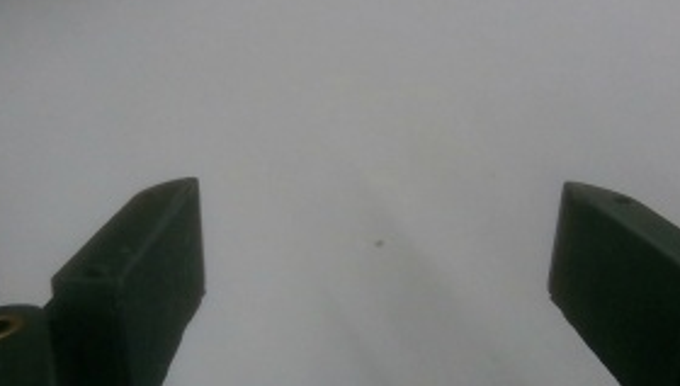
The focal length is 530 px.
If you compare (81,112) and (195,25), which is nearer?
(81,112)

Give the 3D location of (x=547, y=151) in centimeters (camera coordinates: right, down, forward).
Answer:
(8.9, -1.8, 22.7)

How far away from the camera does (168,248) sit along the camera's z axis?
0.271 feet

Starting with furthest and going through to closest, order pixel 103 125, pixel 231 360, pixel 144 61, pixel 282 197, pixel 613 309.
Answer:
pixel 144 61
pixel 103 125
pixel 282 197
pixel 231 360
pixel 613 309

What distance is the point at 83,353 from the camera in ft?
0.224

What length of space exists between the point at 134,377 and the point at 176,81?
0.216 metres

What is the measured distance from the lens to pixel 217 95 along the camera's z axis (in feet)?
0.840

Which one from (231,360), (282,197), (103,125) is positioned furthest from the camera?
(103,125)

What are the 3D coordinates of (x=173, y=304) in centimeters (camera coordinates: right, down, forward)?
(-2.7, 1.8, 8.5)

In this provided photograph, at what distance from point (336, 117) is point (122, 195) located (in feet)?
0.333

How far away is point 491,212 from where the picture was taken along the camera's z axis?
0.704 ft

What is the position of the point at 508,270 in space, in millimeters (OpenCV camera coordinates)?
(63, 29, 202)

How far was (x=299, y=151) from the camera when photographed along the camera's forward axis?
0.775 feet

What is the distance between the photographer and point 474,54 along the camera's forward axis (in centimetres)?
25.8

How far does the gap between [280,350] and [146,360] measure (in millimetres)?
122

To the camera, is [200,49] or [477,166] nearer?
[477,166]

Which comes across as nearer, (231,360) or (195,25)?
(231,360)

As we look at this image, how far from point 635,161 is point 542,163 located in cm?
3.8

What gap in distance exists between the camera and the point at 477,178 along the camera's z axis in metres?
0.223

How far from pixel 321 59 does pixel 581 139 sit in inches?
5.00

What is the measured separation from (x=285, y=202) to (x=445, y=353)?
0.285 feet

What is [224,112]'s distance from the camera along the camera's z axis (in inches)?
9.86

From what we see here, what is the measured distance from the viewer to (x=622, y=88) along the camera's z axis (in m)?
0.242
